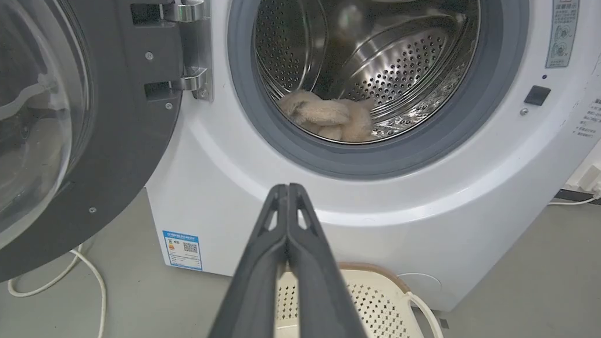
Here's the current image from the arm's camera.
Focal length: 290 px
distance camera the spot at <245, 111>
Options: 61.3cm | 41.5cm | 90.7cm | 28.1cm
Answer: 41.5cm
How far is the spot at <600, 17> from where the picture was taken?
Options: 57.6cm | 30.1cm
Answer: 30.1cm
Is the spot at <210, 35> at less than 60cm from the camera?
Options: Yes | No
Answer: Yes
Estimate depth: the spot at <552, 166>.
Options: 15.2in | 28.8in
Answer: 15.2in
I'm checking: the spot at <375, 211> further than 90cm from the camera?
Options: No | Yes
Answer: No
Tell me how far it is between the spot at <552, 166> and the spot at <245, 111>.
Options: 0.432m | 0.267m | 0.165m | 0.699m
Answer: 0.432m
